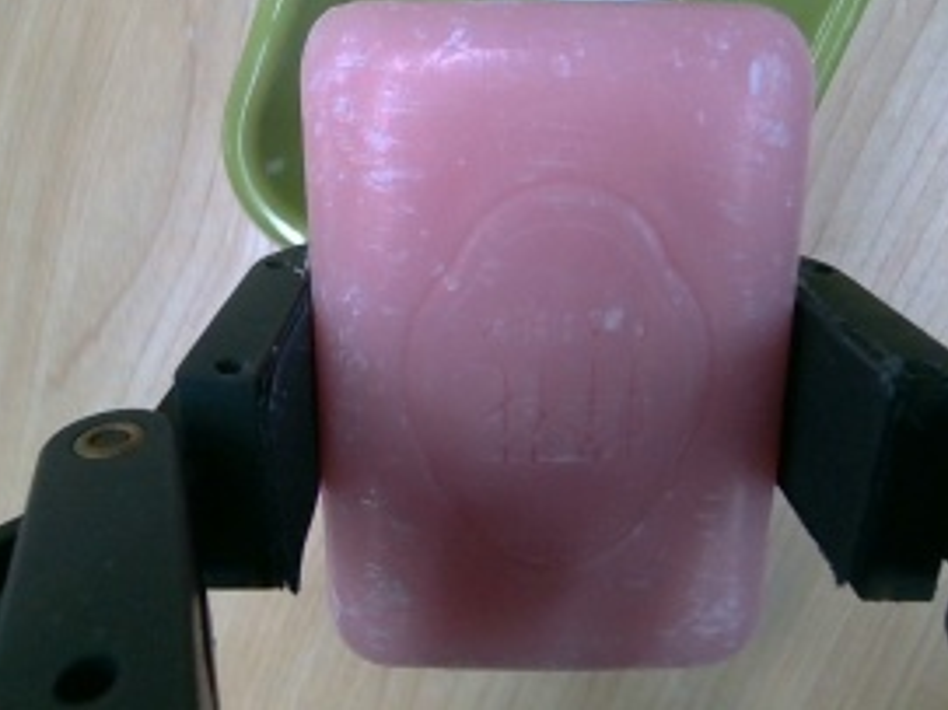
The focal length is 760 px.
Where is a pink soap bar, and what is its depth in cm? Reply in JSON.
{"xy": [557, 145], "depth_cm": 7.3}
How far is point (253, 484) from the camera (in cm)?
7.3
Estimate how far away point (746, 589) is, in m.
0.086
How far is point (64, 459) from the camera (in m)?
0.067
